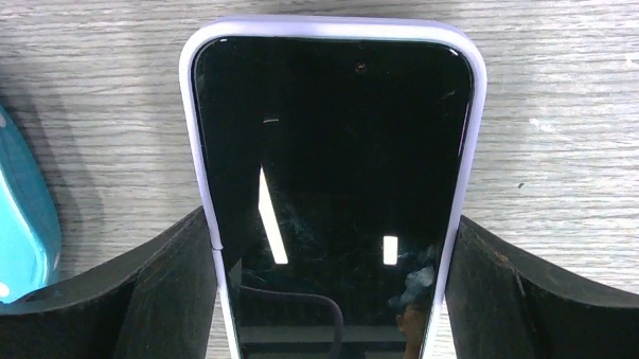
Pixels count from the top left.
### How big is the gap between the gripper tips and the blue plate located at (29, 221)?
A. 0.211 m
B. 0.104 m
B

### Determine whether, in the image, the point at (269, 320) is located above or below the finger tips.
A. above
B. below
B

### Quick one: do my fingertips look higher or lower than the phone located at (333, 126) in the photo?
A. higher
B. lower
B

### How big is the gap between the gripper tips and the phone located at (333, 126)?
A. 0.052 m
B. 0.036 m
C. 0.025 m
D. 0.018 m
A

